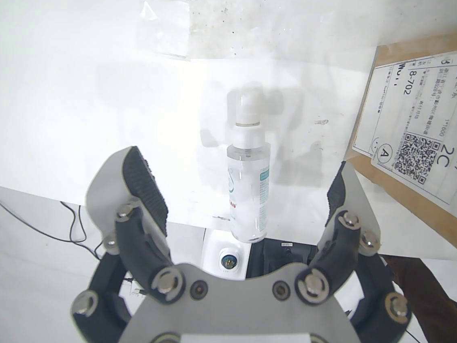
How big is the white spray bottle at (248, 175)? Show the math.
Actual span ≈ 15.0 cm
Opposite edges: (248, 87), (248, 242)
Span in the image = 242 − 87 = 155 px
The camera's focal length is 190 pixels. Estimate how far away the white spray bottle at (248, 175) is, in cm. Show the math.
Distance from the camera = focal length × actual span ÷ span in the image = 190 × 15.0 ÷ 155 = 18.4 cm
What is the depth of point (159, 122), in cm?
18.8
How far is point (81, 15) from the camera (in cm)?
15.4
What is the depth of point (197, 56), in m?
0.167
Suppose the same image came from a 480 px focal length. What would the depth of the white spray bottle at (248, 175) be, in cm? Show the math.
Distance from the camera = focal length × actual span ÷ span in the image = 480 × 15.0 ÷ 155 = 46.5 cm
